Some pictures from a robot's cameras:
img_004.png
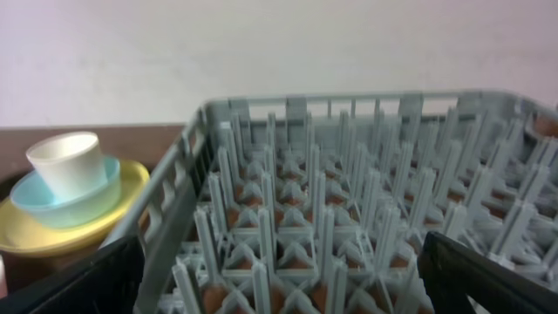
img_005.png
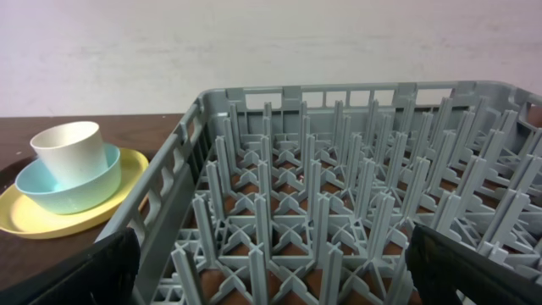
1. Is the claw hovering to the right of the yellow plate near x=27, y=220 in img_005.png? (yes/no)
yes
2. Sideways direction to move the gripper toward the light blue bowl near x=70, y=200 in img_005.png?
left
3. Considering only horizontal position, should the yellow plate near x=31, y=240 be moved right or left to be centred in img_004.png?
right
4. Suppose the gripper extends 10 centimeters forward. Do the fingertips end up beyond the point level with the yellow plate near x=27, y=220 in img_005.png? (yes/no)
no
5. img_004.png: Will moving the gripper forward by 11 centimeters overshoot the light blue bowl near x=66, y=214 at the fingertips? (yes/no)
no
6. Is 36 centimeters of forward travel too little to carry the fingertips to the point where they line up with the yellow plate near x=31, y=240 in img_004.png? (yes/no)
no
